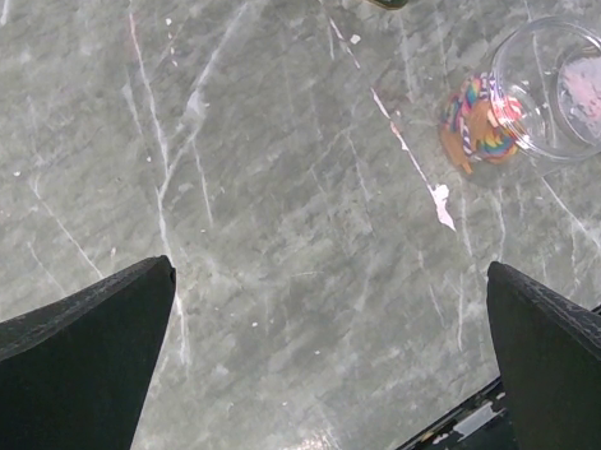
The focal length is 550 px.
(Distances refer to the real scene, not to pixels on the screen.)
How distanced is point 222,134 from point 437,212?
0.156m

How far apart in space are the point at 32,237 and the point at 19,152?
0.179 feet

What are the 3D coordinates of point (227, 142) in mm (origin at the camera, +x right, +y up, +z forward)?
(-47, 55, 370)

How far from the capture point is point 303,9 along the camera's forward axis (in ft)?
1.265

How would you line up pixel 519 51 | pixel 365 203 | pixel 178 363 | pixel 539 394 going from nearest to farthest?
pixel 539 394
pixel 178 363
pixel 365 203
pixel 519 51

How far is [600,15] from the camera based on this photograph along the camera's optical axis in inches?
16.16

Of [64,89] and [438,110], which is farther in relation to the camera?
[438,110]

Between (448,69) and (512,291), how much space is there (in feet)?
1.002

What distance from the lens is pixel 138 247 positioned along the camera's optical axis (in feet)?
1.172

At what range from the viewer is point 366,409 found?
0.360m

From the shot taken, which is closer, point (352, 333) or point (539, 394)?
point (539, 394)

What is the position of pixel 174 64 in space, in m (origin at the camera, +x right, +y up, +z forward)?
(-0.083, 0.107, 0.372)

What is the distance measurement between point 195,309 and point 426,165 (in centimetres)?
18.3

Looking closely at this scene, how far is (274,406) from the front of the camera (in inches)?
13.97

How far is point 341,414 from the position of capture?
0.358 m

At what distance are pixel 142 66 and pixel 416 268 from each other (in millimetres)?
227

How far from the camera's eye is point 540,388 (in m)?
0.103

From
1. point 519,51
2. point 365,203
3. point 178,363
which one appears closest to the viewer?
point 178,363

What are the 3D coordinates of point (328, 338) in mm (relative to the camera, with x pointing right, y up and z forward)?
(19, -74, 363)

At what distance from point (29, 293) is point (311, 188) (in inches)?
7.29

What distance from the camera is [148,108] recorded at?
1.206ft

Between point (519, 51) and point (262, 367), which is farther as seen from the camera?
point (519, 51)

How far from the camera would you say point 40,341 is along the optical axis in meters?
0.092
